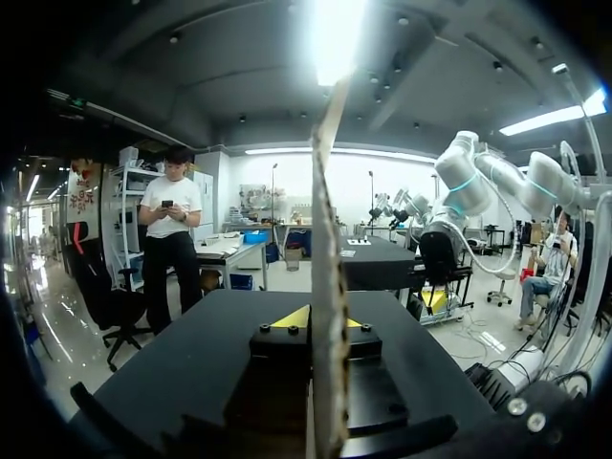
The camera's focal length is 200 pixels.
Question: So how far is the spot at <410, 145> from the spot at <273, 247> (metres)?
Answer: 4.08 m

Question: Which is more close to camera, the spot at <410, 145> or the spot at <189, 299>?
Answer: The spot at <189, 299>

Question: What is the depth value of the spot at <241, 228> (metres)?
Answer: 4.40 m

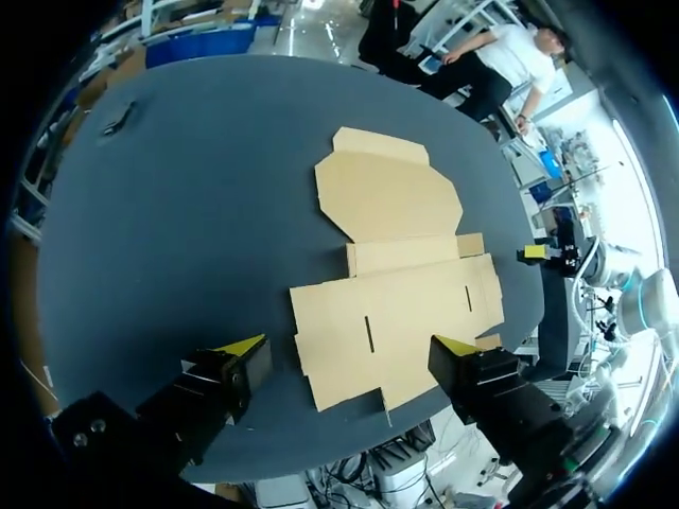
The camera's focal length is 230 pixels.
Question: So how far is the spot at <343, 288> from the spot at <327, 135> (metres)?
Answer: 0.22 m

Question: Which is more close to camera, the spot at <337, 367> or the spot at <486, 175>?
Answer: The spot at <337, 367>

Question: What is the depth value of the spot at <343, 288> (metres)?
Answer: 0.25 m

